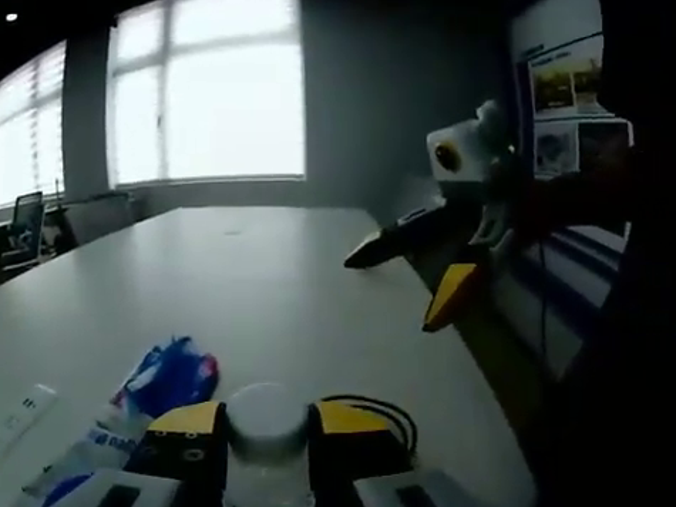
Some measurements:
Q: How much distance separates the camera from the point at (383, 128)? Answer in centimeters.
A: 184.2 cm
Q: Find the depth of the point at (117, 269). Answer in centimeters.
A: 64.8 cm
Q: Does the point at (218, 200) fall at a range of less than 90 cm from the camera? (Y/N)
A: N
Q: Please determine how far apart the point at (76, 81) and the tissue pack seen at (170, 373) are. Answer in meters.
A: 2.928 m
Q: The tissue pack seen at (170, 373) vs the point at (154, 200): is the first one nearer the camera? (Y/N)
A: Y
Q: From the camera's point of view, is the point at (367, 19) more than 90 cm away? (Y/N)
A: Y
